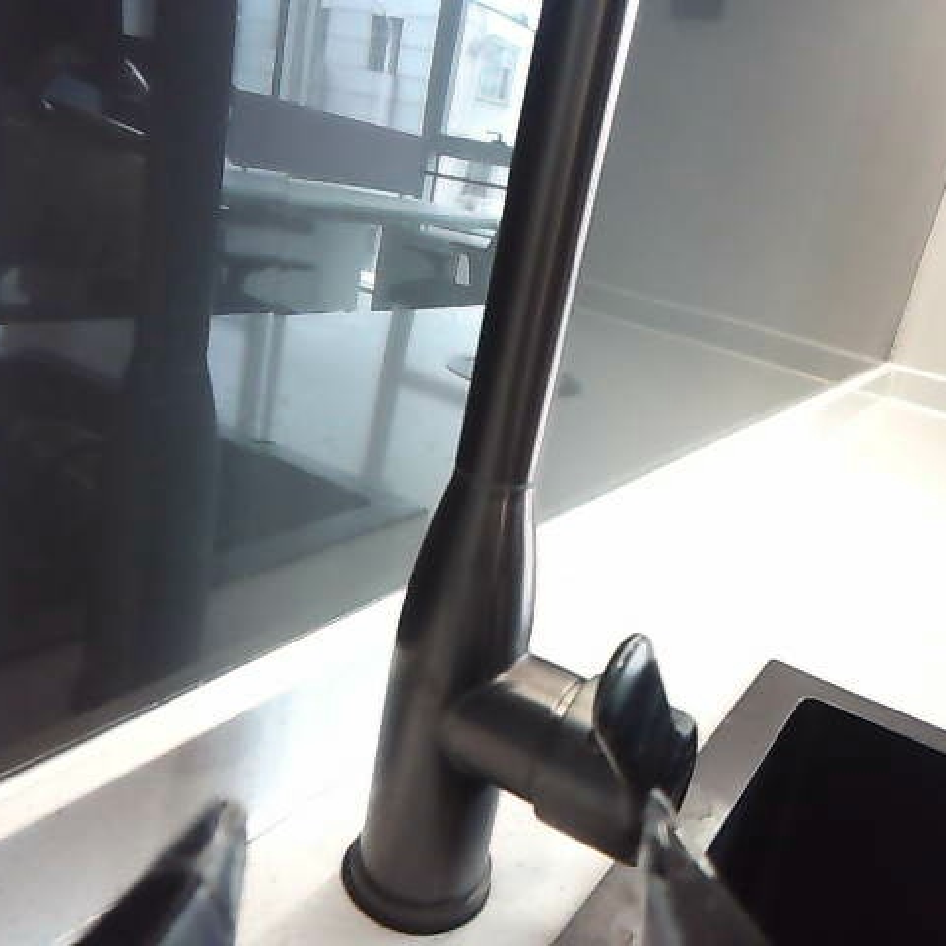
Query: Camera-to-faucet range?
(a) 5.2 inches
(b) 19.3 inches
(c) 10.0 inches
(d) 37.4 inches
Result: c
